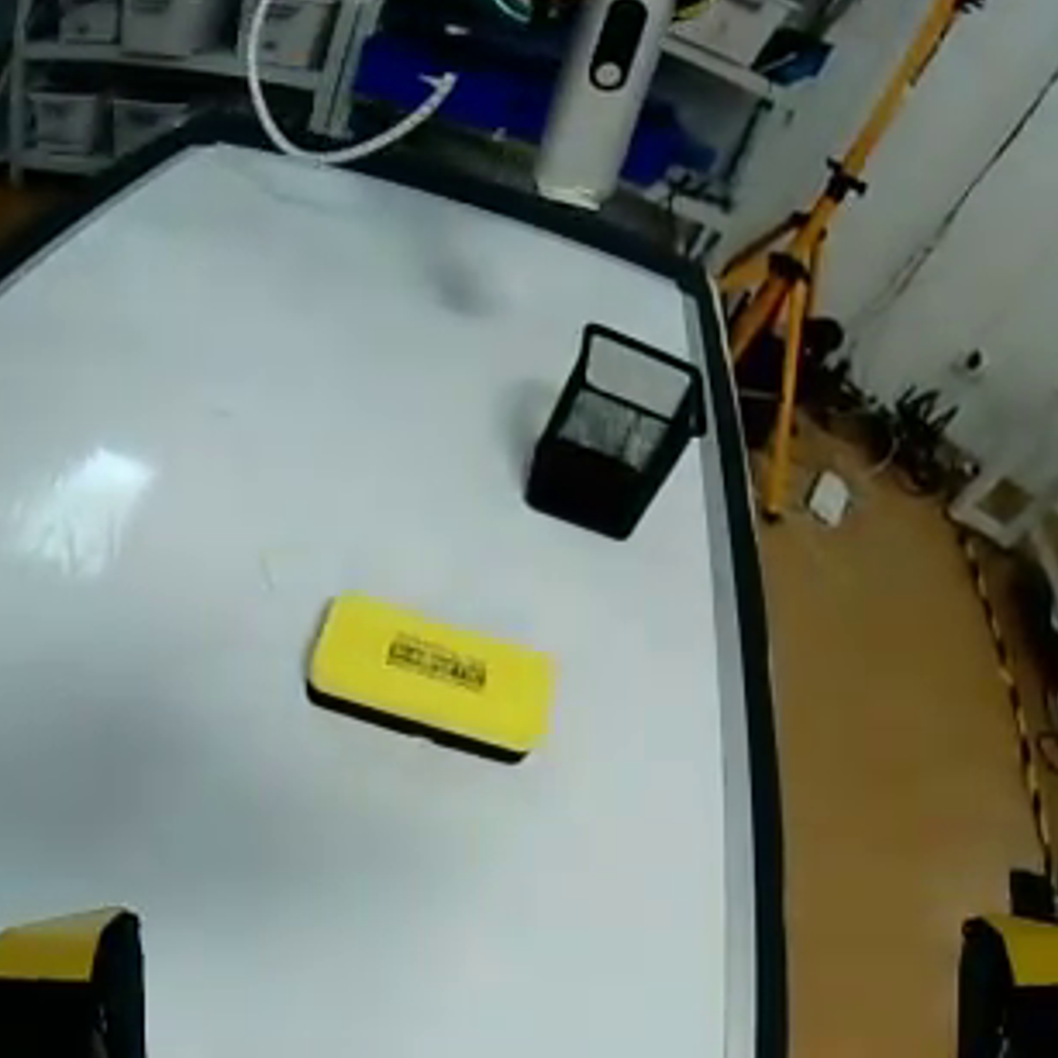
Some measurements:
- the holder physical width: 7.5cm.
- farther from lens, the eraser or the holder: The holder.
- the holder estimated length: 11.9cm.
- the eraser at [429, 673] distance from the holder at [608, 432]: 17.1cm.
